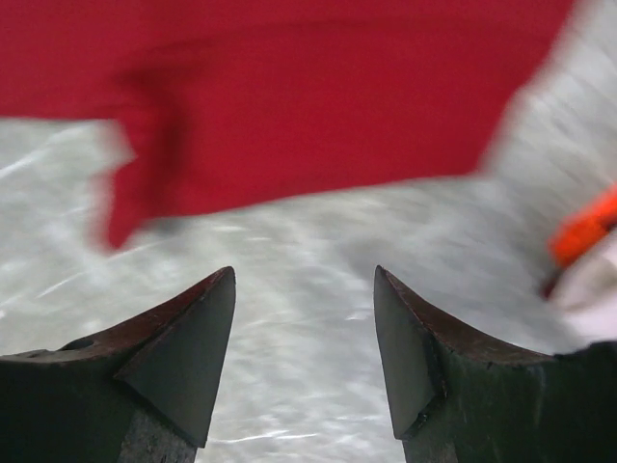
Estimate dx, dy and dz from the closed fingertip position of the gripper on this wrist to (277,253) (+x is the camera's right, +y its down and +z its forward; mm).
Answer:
(-17, -5, 63)

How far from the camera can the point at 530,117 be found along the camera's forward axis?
16.5 centimetres

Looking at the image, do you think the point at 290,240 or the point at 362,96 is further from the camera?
the point at 290,240

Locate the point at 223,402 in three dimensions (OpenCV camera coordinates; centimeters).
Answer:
(-6.4, 12.0, 26.1)

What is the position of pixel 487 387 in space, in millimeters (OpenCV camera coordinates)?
(22, 20, 48)

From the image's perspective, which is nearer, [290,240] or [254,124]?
[254,124]

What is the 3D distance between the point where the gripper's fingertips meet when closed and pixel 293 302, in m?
0.076

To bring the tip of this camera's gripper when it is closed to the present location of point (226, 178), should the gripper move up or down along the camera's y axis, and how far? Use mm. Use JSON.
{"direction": "up", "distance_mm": 44}

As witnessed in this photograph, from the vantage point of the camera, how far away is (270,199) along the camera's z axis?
0.197 m

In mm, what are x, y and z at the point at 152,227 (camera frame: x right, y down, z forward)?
(-95, -1, 221)

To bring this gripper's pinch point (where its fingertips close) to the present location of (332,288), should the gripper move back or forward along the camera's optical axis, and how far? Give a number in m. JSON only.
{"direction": "forward", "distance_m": 0.064}

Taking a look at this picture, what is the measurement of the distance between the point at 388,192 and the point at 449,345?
12.2cm

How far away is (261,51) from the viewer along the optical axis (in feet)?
0.559

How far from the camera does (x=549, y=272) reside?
0.616ft

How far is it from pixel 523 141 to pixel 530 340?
0.351 ft

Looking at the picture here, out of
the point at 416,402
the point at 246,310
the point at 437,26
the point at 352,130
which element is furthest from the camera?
the point at 246,310

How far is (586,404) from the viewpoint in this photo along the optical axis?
0.036m

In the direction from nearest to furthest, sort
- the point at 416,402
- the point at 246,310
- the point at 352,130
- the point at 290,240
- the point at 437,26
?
the point at 416,402 → the point at 437,26 → the point at 352,130 → the point at 290,240 → the point at 246,310

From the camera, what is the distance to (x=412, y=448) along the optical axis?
0.288 ft

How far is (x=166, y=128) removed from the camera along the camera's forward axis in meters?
0.187

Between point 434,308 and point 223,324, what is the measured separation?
0.231 ft

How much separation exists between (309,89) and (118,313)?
19.2cm

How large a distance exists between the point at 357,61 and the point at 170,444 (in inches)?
6.10

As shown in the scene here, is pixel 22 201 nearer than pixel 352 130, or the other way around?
pixel 352 130

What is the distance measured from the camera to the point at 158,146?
189 mm

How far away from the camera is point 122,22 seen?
175 millimetres

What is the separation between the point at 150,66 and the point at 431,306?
16.8 centimetres
